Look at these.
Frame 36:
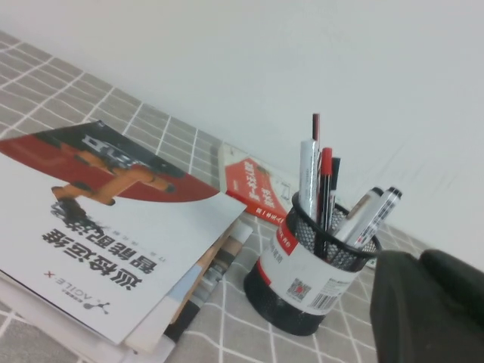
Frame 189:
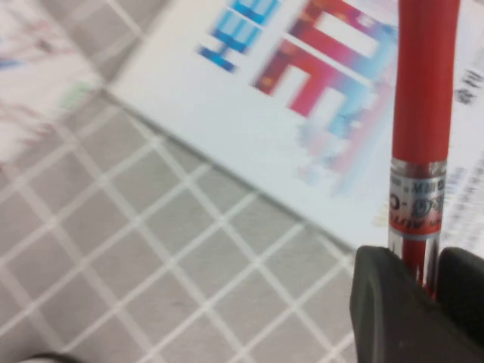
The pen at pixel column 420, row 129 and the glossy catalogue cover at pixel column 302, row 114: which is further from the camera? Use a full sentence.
Out of the pen at pixel column 420, row 129 and the glossy catalogue cover at pixel column 302, row 114, the one further from the camera is the glossy catalogue cover.
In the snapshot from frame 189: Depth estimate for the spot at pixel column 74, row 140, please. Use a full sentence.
The depth at the spot at pixel column 74, row 140 is 345 mm.
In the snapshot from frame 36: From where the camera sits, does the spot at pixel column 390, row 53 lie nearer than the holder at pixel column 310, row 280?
no
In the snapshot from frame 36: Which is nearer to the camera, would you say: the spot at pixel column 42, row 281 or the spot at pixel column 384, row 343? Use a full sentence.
The spot at pixel column 42, row 281 and the spot at pixel column 384, row 343 differ in depth, and the closer of them is the spot at pixel column 384, row 343.
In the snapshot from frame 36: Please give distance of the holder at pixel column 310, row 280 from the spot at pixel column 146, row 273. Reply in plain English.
Straight-line distance, the holder at pixel column 310, row 280 to the spot at pixel column 146, row 273: 137 mm.
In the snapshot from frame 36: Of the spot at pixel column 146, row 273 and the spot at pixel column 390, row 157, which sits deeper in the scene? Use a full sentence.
Of the spot at pixel column 146, row 273 and the spot at pixel column 390, row 157, the one farther from the camera is the spot at pixel column 390, row 157.
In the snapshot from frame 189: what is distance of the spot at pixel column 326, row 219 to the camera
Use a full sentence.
The camera sees the spot at pixel column 326, row 219 at a depth of 324 mm.
